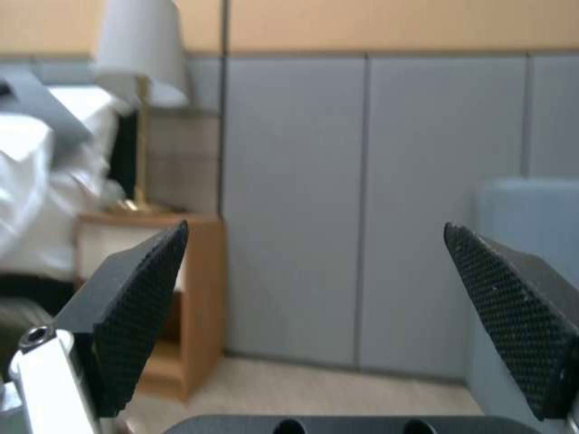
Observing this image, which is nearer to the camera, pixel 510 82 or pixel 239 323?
pixel 510 82

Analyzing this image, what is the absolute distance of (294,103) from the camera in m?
1.104

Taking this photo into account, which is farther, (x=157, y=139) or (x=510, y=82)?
(x=157, y=139)

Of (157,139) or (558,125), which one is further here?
(157,139)

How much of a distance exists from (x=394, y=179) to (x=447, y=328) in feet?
1.509

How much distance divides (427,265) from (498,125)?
1.411 ft

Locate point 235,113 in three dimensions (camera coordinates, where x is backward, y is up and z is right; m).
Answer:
(-1.145, 0.300, -0.209)

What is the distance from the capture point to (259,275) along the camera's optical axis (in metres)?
1.186

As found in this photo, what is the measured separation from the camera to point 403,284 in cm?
109.2

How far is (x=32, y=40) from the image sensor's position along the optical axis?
1.228 m

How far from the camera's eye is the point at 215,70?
45.05 inches

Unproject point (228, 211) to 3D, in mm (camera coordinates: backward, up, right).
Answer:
(-1185, 11, -246)

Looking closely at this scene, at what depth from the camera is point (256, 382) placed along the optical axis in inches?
42.19

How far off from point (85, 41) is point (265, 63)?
0.764 meters

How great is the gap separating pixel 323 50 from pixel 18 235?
0.975 meters

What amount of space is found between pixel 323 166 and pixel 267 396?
65.1 cm

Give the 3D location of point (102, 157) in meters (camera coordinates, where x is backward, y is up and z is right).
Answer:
(-1.044, 0.156, -0.669)

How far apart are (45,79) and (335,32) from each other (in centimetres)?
121.3

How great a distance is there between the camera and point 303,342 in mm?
1182

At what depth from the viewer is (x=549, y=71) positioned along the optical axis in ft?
3.108

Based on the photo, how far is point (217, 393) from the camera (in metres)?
1.003
